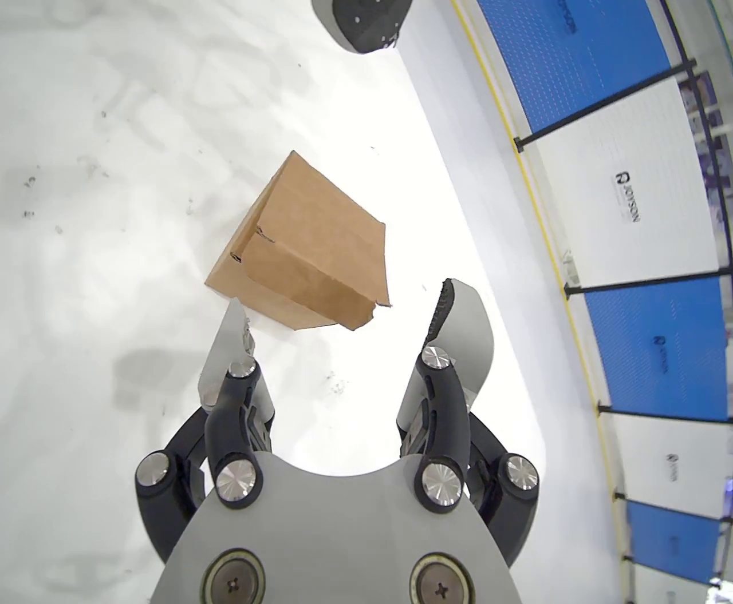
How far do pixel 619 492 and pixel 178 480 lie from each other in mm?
4878

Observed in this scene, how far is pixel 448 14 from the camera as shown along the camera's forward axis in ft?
6.22

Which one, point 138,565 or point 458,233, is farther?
point 458,233

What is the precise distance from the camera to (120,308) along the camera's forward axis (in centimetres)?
17.4

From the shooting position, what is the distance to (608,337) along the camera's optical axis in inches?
94.77

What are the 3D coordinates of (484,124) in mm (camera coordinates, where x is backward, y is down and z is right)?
(-1989, -1305, 1045)

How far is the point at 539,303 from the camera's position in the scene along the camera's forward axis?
7.035 feet

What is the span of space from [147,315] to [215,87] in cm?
19.3

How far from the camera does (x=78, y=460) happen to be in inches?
6.01

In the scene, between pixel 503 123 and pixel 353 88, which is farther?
pixel 503 123

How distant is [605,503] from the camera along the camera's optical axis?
261.0cm

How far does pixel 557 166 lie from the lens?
87.16 inches

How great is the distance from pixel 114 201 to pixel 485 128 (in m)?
2.48

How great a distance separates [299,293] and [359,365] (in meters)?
0.15

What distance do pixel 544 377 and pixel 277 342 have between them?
2483 millimetres

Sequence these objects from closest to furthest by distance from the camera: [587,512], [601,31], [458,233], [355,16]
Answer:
[355,16] < [458,233] < [601,31] < [587,512]

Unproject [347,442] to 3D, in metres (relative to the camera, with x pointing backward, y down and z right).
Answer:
(-0.253, 0.137, -0.001)

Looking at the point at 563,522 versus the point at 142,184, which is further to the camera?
the point at 563,522

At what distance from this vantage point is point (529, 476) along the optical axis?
65 millimetres

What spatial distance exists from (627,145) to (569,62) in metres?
0.74

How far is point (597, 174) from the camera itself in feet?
6.58

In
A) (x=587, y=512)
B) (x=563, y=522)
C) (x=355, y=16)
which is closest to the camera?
(x=355, y=16)

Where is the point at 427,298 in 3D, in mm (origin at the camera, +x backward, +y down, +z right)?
(-338, 4, 97)
